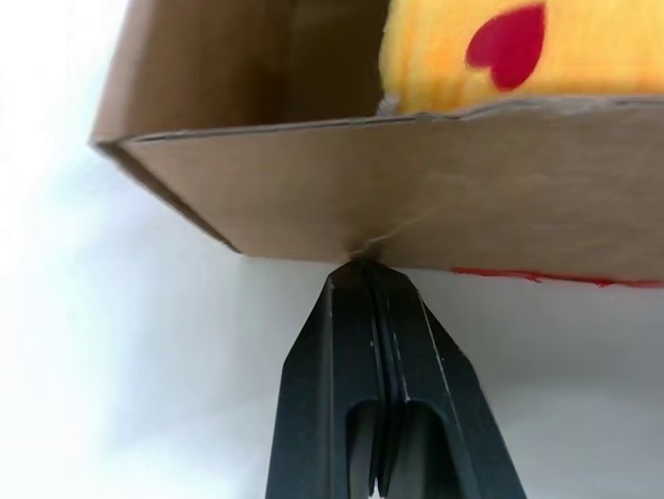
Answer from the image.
What distance separates pixel (394, 321) from pixel (164, 188)? I need it in mm. Number only. 45
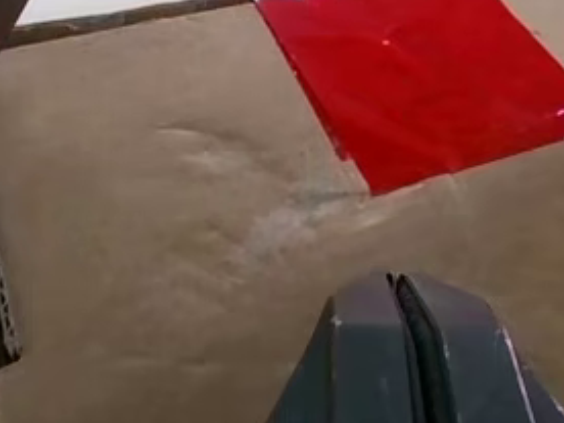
What distance separates pixel (217, 213) from pixel (515, 72)? I need it in mm. Number only. 62
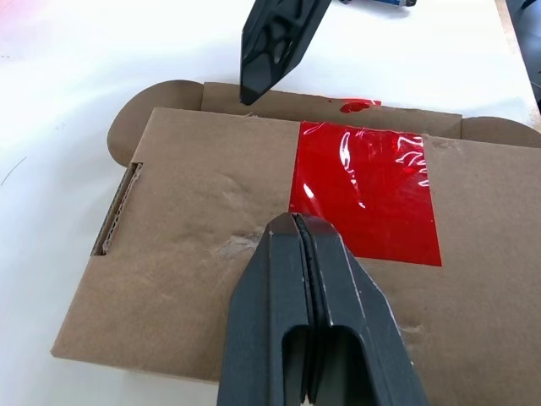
What distance separates pixel (162, 237) from pixel (382, 306)? I need it in mm. Number only. 69
